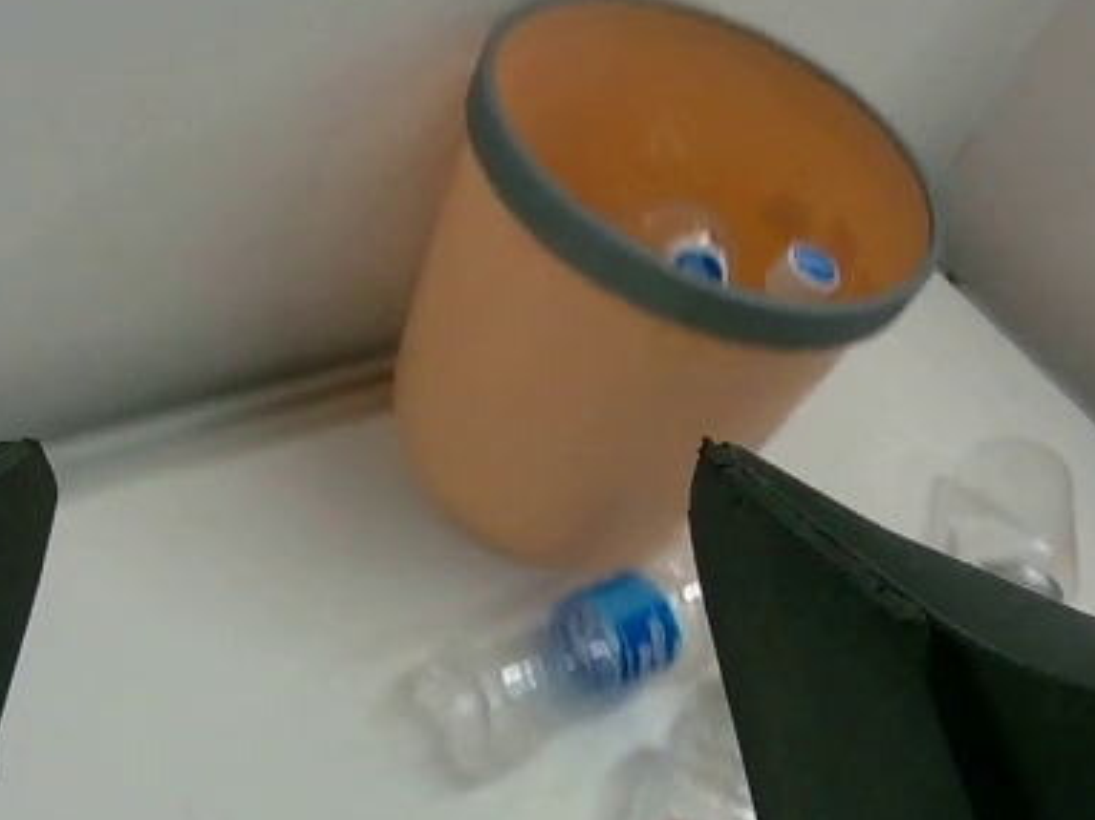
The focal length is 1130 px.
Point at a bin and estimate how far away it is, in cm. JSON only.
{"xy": [586, 414], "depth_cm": 53.8}
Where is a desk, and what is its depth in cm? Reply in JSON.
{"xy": [199, 787], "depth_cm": 51.7}
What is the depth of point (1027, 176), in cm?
96.3
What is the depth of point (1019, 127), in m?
0.96
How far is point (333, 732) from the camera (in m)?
0.55
